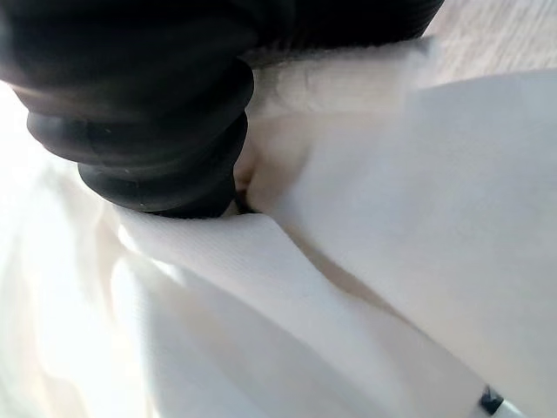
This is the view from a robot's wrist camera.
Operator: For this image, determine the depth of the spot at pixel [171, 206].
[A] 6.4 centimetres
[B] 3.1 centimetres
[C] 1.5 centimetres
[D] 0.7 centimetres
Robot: [A]
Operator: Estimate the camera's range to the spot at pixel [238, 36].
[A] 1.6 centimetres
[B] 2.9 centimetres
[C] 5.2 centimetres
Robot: [C]
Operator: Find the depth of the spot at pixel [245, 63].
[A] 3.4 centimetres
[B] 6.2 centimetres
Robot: [B]
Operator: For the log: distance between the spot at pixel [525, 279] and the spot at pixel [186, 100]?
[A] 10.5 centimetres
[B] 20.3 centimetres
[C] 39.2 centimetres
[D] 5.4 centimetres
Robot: [A]
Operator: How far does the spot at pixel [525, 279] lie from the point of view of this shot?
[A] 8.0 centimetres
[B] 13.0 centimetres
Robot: [A]
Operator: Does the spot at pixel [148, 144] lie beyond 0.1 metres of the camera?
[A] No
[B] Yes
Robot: [A]
